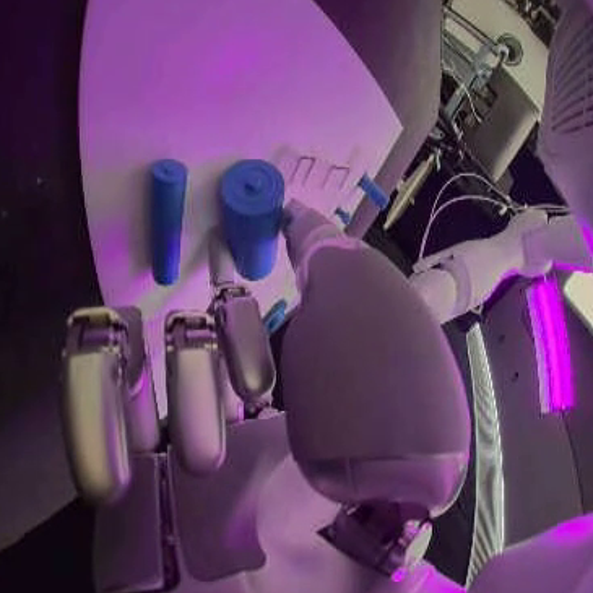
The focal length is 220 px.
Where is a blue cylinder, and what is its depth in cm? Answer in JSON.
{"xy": [166, 176], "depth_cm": 7.1}
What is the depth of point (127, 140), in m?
0.061
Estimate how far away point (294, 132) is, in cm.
12.4
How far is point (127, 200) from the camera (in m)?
0.075
